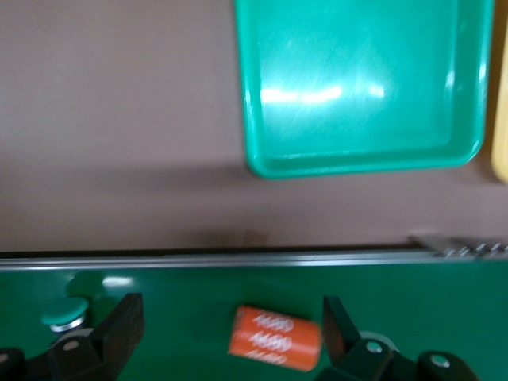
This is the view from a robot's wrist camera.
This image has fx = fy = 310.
Which half of the frame is the worse place to drop a tool that must not touch the green button near x=69, y=309, left or right?
left
Laying a cloth over one half of the frame, left or right, which half leaves the part of the green tray near x=357, y=85 uncovered?
left
